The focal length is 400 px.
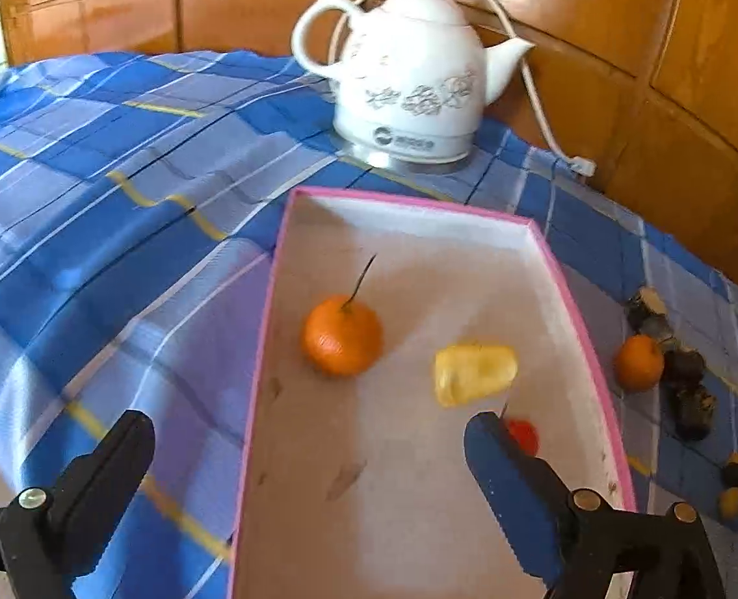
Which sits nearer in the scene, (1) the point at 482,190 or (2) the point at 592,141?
(1) the point at 482,190

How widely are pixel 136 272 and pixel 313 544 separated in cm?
18.9

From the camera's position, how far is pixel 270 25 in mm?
527

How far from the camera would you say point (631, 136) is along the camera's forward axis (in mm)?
415

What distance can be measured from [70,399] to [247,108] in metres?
0.354

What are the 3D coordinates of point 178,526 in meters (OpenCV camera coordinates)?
(-0.081, 0.103, 0.143)

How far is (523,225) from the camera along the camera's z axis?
294 mm

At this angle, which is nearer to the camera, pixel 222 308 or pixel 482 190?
pixel 222 308

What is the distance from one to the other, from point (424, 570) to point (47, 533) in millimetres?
156

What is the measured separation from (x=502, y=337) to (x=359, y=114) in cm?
24.2

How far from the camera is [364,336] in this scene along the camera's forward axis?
19.6 cm

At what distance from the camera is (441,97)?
0.320 m

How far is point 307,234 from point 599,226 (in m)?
0.327

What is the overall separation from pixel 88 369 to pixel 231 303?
9.3 centimetres

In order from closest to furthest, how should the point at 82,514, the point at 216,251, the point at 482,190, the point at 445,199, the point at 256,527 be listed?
the point at 82,514 → the point at 256,527 → the point at 216,251 → the point at 445,199 → the point at 482,190

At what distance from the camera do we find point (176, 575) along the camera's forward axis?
0.129 m

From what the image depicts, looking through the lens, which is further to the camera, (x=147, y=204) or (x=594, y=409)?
(x=147, y=204)

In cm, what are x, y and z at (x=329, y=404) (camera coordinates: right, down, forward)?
(-1.9, 5.4, 19.9)

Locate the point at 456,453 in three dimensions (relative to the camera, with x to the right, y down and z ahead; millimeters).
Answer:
(47, 78, 192)

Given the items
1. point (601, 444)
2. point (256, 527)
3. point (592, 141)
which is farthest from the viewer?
point (592, 141)

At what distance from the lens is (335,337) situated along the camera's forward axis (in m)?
0.192

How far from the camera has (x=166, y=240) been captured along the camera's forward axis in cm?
24.4

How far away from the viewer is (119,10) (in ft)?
1.886
